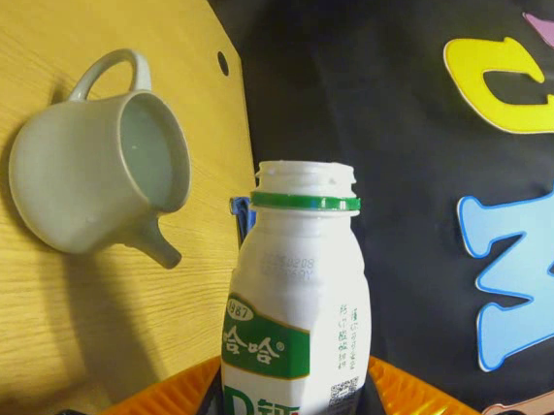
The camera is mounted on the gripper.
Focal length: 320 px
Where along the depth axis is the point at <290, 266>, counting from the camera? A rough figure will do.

4 in

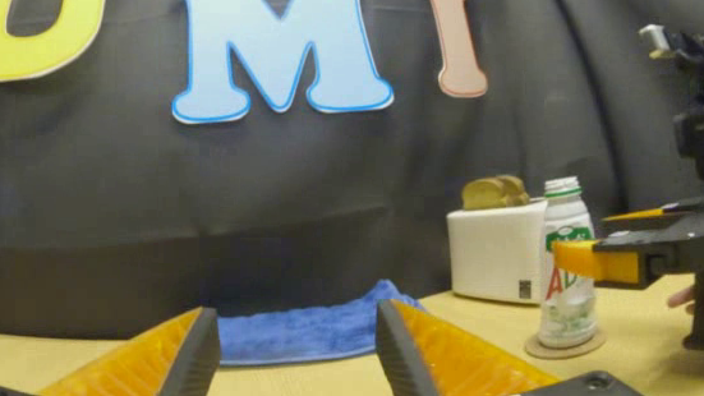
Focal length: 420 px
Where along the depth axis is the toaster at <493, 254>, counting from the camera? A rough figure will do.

25 in

